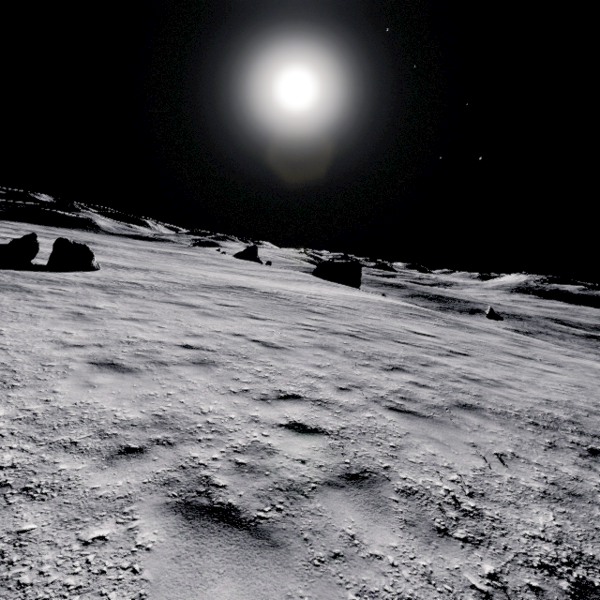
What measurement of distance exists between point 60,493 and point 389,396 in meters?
5.56

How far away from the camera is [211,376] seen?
19.7 ft

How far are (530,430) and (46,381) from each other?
8869mm

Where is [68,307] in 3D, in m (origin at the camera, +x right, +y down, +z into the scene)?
(-7.38, 0.25, 9.59)

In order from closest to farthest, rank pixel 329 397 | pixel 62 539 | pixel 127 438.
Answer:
pixel 62 539, pixel 127 438, pixel 329 397

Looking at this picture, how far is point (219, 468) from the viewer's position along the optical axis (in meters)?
3.52

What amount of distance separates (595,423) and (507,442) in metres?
3.81

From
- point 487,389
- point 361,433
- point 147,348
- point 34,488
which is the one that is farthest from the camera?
point 487,389

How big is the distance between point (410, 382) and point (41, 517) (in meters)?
7.10

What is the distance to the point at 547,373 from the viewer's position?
11.7 meters

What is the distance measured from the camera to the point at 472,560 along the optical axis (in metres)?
2.89

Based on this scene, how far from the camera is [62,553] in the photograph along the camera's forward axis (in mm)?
2344

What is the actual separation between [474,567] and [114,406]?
4.76 meters

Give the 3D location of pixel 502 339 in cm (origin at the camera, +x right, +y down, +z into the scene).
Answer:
(1327, 260, 1961)

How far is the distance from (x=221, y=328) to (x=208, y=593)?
7862mm

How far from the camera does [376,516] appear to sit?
320 cm

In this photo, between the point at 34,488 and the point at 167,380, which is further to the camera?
the point at 167,380

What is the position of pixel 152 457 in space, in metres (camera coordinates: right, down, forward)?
(-1.74, 1.85, 3.53)

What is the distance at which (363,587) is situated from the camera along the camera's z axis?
2469 millimetres

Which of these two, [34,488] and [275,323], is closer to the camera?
[34,488]

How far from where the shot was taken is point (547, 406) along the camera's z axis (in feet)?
25.1

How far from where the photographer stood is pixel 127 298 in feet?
41.7

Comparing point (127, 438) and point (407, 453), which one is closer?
point (127, 438)
